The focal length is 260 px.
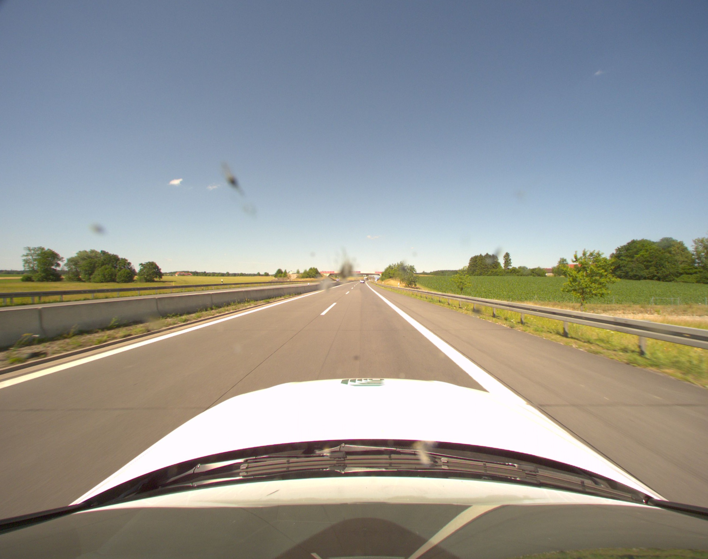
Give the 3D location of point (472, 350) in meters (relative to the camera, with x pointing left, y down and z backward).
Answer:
(-2.42, 1.54, -5.66)

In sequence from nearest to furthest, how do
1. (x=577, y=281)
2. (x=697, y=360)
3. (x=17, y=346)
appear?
(x=697, y=360), (x=17, y=346), (x=577, y=281)

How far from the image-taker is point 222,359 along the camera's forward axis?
5.14m

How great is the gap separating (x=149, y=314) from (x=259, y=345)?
6.13 m

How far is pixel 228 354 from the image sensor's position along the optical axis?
5418mm

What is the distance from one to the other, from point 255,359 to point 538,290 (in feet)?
271

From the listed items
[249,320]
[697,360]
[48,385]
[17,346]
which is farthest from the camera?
[249,320]

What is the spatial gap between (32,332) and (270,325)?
5360mm

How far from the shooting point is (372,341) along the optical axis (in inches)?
258

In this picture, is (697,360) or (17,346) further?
(17,346)

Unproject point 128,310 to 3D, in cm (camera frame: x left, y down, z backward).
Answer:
(762, 106, -878)

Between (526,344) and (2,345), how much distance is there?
11328mm

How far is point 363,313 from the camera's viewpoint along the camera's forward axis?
1195 centimetres

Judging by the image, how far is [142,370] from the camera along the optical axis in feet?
14.8

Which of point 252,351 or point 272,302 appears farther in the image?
point 272,302

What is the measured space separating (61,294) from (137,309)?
14352 millimetres

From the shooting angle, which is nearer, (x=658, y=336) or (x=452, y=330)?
(x=658, y=336)

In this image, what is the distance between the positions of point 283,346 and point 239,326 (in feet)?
11.5

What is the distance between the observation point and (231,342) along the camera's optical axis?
655cm

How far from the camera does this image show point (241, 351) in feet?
18.6

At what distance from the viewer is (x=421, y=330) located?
26.9 feet

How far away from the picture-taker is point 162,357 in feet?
17.3

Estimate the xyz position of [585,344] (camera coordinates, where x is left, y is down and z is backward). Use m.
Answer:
(-5.34, 1.54, -6.25)
